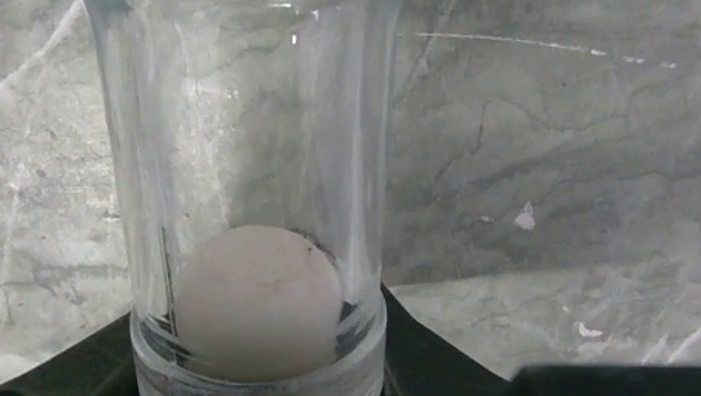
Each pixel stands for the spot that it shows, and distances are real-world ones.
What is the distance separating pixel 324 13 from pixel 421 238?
5.5 centimetres

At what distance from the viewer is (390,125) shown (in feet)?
0.442

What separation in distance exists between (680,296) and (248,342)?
0.112 meters

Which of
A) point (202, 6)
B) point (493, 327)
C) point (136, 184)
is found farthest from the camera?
point (493, 327)

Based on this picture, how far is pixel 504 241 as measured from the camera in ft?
0.485

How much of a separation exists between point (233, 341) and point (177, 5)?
64mm

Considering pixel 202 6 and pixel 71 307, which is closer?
pixel 202 6

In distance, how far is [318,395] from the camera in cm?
8.6

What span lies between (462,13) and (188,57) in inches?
2.00

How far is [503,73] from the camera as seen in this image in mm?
129

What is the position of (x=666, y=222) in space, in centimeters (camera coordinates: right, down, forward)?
(6.6, 0.5, 14.5)

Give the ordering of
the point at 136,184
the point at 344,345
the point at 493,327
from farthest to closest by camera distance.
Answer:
the point at 493,327 → the point at 136,184 → the point at 344,345

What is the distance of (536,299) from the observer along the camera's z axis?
0.156 m

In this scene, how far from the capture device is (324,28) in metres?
0.119

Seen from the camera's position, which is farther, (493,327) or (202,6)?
(493,327)

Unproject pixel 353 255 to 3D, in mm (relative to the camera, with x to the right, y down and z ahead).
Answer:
(0, 12, 142)

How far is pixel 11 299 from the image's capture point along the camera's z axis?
160 mm

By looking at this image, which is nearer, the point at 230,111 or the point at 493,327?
the point at 230,111

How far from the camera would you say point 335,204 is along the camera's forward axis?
0.134 meters

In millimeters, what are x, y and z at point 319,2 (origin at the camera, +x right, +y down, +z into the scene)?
(-6, -34, 117)

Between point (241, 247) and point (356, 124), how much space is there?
49 mm

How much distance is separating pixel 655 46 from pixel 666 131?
18mm

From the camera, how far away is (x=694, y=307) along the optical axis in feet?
0.511
